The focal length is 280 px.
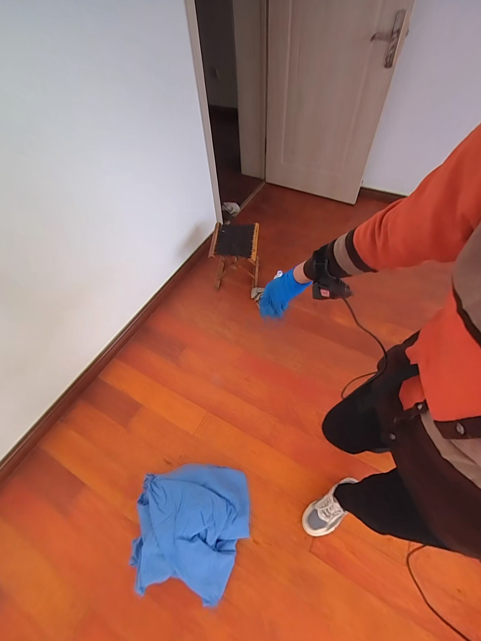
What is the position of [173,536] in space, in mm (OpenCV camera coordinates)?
(-231, 744, 956)

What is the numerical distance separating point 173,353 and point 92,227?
73.0 centimetres

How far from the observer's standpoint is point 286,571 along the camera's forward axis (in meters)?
1.027

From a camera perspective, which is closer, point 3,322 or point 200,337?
point 3,322

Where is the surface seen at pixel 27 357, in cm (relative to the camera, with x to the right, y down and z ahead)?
(-102.2, 17.7, 133.0)

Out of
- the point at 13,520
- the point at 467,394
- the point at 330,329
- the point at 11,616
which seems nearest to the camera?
the point at 467,394

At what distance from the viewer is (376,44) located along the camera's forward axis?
1.485 meters

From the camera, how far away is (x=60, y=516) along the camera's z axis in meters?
1.184

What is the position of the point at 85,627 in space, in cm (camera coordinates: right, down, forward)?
(-53.6, 106.3, 96.1)

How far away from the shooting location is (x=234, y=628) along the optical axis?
3.100 feet

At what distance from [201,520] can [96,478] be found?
1.810 ft

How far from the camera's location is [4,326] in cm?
123.4

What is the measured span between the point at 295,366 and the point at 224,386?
1.285 feet

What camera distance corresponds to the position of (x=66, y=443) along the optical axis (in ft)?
4.334

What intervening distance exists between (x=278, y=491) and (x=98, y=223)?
56.18 inches

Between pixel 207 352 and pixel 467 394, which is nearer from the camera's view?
pixel 467 394

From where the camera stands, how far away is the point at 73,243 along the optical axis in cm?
127.3

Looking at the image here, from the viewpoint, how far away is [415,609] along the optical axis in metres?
0.948

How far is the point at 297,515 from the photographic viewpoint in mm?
1115

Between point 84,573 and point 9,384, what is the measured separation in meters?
0.853

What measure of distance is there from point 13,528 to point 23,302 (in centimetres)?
96.3

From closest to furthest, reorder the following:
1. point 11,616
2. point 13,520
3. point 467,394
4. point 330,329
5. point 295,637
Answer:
point 467,394 < point 295,637 < point 11,616 < point 13,520 < point 330,329

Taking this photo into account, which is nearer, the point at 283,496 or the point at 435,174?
the point at 435,174
